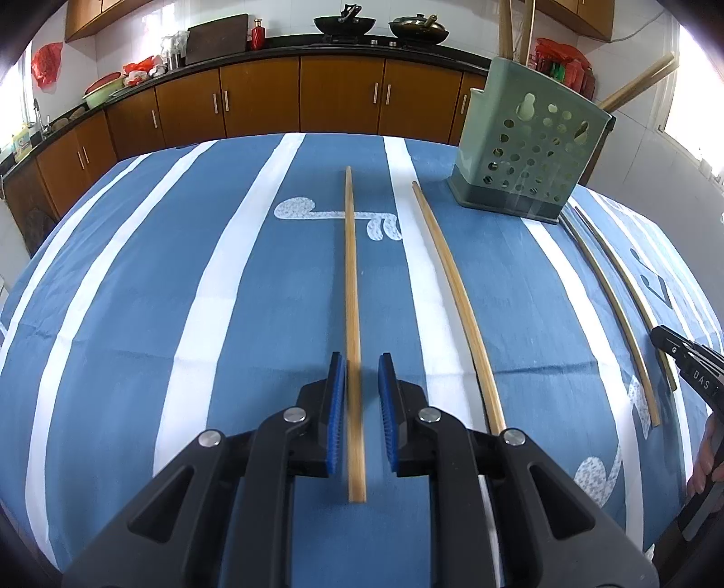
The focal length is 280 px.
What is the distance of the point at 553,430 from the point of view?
11.2cm

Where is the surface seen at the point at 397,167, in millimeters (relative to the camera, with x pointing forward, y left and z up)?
(279, -39, 139)

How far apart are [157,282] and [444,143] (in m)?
1.49

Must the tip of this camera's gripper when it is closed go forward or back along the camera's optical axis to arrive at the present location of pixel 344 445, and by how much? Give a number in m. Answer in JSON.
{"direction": "back", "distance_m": 0.022}

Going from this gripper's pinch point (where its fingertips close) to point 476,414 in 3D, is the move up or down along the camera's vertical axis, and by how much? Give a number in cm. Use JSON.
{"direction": "down", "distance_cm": 2.4}

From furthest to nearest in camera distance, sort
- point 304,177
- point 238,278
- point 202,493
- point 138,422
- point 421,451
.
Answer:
point 304,177 > point 238,278 > point 138,422 > point 421,451 > point 202,493

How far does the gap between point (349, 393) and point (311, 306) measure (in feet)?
0.18

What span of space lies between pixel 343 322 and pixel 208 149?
12.85 inches

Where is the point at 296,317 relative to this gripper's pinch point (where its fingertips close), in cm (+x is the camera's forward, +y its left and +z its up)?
(1.8, 3.5, 2.3)

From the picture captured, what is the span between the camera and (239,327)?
0.14 metres

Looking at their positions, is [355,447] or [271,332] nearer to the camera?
[355,447]

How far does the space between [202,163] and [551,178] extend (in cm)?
38.7

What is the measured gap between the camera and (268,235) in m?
0.19

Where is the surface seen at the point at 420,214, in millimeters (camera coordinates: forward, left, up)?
(223, -49, 68)

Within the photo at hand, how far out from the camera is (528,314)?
0.16 metres

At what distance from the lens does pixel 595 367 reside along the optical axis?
0.450 ft

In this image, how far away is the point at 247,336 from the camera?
138 mm

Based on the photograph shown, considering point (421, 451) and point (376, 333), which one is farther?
point (376, 333)

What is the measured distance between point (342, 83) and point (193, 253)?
4.113ft

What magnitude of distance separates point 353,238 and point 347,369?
97mm

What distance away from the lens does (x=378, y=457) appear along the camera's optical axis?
106 millimetres

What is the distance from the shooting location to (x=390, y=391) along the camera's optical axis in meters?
0.09

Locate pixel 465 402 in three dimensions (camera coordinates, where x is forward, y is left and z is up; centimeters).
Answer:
(12.4, -5.1, -5.3)

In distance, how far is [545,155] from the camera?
0.19m

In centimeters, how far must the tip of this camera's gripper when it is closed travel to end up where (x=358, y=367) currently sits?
0.2

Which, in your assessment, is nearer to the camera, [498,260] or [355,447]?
[355,447]

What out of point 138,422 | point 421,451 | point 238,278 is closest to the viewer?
point 421,451
